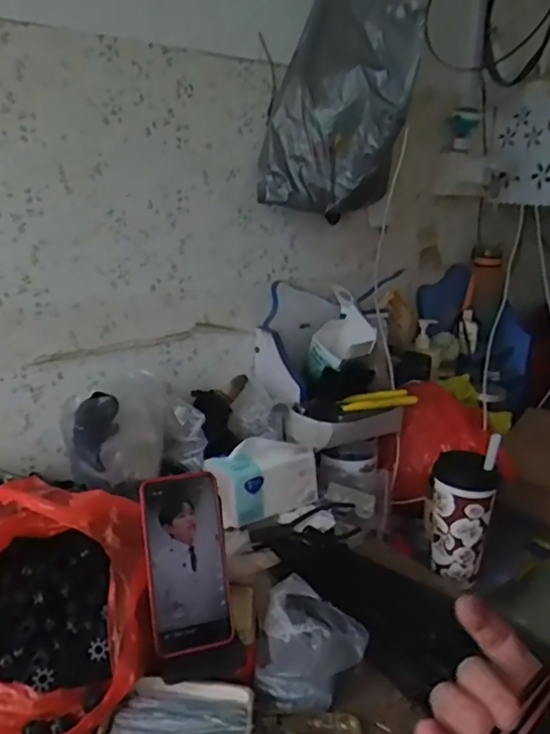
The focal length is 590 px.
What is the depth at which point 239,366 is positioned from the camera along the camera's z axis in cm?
104.4

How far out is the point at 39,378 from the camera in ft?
2.751

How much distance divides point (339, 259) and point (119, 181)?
44.9 centimetres

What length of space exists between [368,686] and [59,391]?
55.7 cm

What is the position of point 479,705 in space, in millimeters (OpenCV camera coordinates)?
(91, 150, 269)

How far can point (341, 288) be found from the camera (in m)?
1.075

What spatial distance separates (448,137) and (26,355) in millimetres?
929

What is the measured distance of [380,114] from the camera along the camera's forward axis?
0.835 m

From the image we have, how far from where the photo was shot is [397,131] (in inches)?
32.55

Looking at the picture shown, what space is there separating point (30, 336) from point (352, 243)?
59.8 centimetres

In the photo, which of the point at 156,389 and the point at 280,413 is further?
the point at 280,413

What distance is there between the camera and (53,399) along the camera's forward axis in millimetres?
858

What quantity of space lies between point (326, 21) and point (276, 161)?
215 millimetres

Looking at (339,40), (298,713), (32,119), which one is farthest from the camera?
(339,40)

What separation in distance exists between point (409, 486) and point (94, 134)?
0.723 meters

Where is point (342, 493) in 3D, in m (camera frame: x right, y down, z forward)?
(0.100, 0.187, 0.884)

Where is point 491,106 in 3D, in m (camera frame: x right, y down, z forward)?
(0.470, -0.565, 1.276)

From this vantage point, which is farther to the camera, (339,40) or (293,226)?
(293,226)

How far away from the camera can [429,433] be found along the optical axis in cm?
99.5

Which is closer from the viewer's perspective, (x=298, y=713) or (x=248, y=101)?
(x=298, y=713)

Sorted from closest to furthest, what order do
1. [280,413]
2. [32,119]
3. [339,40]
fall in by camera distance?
[32,119] < [339,40] < [280,413]

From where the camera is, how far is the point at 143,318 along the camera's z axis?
90.8cm

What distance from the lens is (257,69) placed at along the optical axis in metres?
0.917
